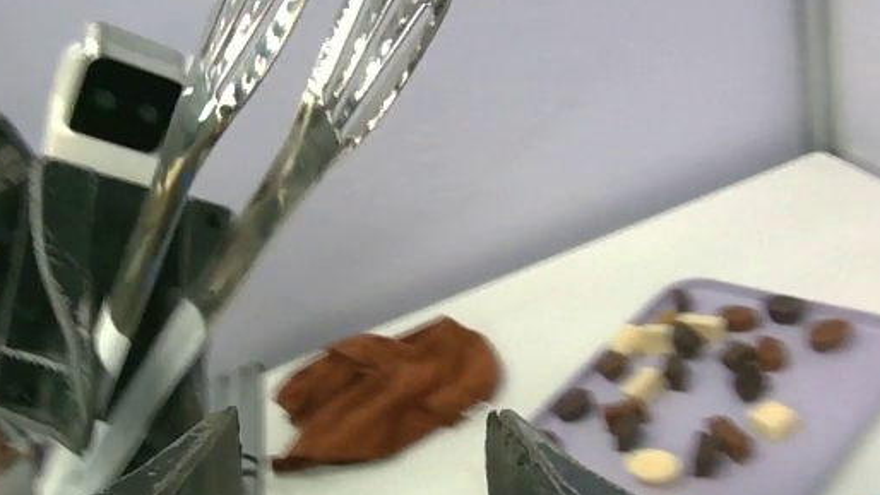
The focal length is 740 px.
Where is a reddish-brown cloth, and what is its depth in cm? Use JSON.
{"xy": [386, 389], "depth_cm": 73.6}
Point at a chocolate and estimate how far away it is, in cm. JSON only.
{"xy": [829, 336], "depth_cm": 59.4}
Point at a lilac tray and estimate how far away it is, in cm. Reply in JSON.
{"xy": [839, 387], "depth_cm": 56.7}
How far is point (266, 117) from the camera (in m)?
0.78
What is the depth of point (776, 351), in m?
0.61
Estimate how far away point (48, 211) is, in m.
0.28
